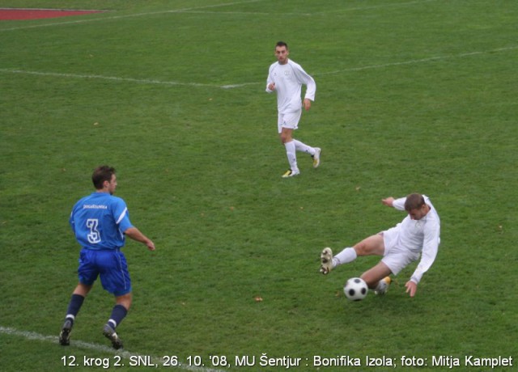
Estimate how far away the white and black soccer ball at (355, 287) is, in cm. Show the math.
Edge pixels: (343, 289), (368, 289)
True size ≈ 29.1 cm
Size in pixels = 368 - 343 = 25 px
Focal length ≈ 1720 px
Depth = focal length * true size / size in pixels = 1720 * 29.1 / 25 = 2002.1 cm
